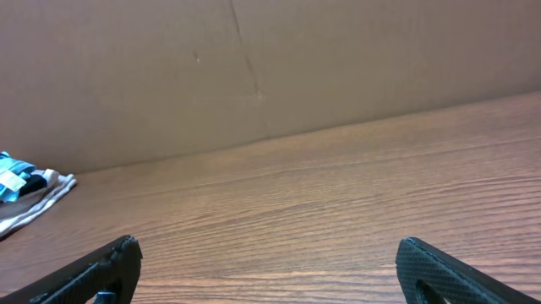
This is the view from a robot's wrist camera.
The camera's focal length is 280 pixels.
The camera sees the surface at (x=259, y=142) at a depth of 26 inches.
The range from the camera to the surface at (x=155, y=173) is 26 inches.
Seen from the camera, the surface at (x=345, y=64) lies at a depth of 22 inches.
The scene depth at the surface at (x=289, y=218) is 15 inches.
The direct distance between the surface at (x=155, y=173) and the surface at (x=296, y=95) works out to 15 inches.
